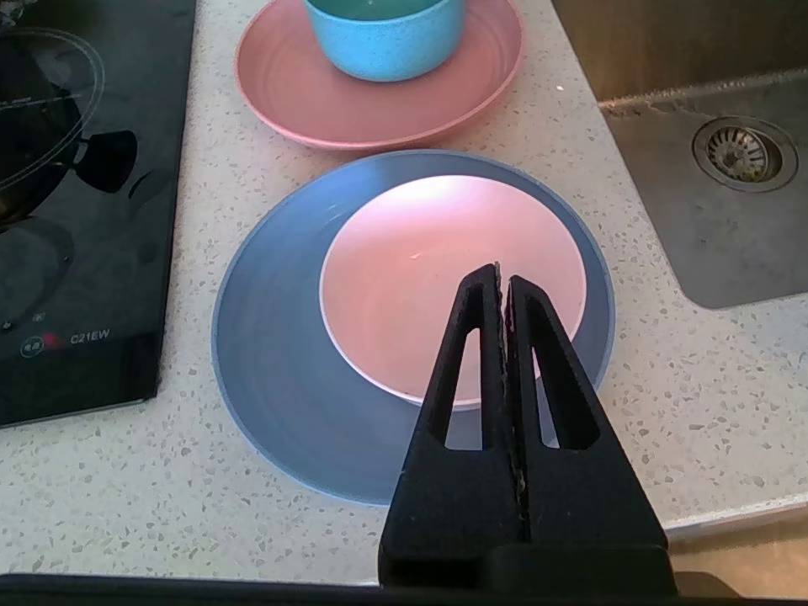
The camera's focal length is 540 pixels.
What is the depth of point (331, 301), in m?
0.247
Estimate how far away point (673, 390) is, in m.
0.268
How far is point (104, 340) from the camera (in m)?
0.294
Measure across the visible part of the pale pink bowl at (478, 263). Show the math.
Actual size ≈ 11.9 cm
Endpoints: (326, 329), (564, 226)
Size in pixels = √((564 − 326)² + (329 − 226)²) = 259 px
